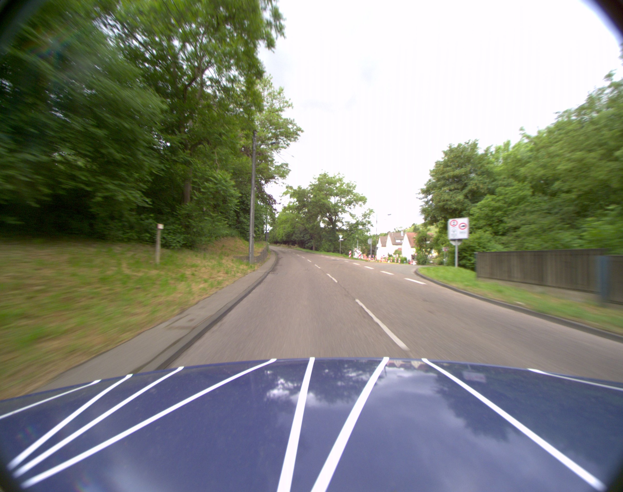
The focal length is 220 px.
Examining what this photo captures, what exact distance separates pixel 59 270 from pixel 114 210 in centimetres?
288

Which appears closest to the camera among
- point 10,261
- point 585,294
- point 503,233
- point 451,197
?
point 585,294

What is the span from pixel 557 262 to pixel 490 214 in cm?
1843

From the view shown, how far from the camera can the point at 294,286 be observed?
9.17m

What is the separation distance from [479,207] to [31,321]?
29.3 m

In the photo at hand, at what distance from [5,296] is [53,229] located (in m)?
6.16

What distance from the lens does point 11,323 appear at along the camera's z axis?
3573 millimetres

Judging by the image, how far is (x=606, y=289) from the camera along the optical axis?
4.57 m

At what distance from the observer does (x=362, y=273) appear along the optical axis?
43.2ft

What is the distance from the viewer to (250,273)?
12.8 m

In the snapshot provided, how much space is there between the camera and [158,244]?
10.9 m

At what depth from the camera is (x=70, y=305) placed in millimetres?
4544

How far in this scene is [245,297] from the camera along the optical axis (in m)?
7.13

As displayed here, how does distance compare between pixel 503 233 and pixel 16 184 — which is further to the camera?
pixel 503 233

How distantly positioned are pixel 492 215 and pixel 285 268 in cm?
2006

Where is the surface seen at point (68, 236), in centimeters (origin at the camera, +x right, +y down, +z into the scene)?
(-947, -45, 849)

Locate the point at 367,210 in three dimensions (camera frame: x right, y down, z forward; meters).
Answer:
(10.07, -7.01, 40.37)

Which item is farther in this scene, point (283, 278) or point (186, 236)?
point (186, 236)

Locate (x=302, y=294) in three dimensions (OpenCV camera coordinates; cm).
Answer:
(-35, 161, 764)

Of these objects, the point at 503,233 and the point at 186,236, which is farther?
the point at 503,233

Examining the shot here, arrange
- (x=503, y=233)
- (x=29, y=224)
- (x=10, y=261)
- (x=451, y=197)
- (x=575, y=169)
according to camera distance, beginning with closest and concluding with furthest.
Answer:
(x=10, y=261) < (x=29, y=224) < (x=575, y=169) < (x=503, y=233) < (x=451, y=197)

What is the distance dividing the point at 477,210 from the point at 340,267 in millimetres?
16917

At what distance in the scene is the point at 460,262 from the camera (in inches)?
821
